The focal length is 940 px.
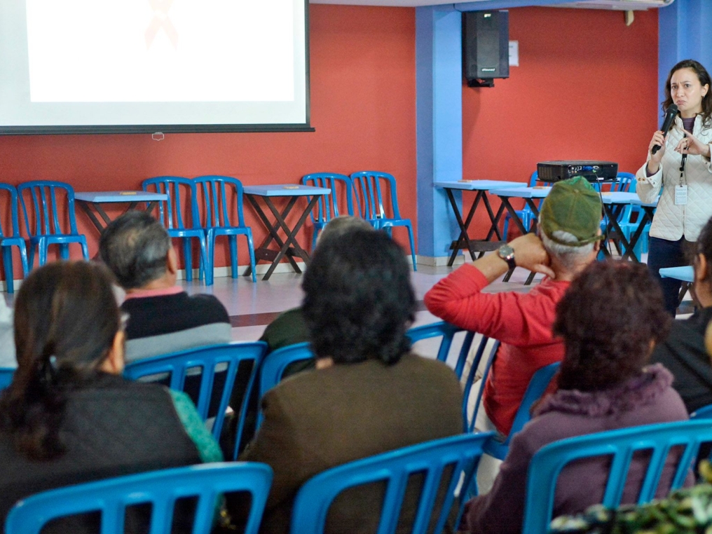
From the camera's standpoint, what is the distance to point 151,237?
2.44 meters

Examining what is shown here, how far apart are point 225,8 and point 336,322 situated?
577 cm

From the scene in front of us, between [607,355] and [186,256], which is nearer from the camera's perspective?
[607,355]

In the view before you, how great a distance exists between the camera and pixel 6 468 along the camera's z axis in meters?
1.42

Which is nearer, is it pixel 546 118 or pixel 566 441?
pixel 566 441

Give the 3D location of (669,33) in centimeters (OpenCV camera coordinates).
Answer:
(313, -234, 932)

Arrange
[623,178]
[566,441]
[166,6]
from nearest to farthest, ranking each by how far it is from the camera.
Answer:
[566,441] < [166,6] < [623,178]

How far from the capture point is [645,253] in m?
8.88

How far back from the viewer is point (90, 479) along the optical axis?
1.43 metres

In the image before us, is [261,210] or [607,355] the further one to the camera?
[261,210]

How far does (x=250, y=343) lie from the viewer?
7.30 feet

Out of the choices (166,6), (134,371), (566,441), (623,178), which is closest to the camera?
(566,441)

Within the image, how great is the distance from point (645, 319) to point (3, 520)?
108 centimetres

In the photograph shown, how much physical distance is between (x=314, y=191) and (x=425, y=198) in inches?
56.6

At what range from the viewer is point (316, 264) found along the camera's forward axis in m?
1.64

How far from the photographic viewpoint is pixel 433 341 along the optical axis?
16.8ft

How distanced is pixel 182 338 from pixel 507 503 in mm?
1015

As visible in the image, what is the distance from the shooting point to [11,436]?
4.63 ft

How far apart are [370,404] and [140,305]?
0.96 metres

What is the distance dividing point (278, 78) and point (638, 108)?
14.1 feet

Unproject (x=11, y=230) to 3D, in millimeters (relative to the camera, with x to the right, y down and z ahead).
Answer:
(-2562, -274, 7038)

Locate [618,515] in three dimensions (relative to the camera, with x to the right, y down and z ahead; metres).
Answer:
(0.30, 0.29, 1.07)

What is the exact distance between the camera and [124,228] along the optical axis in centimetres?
245
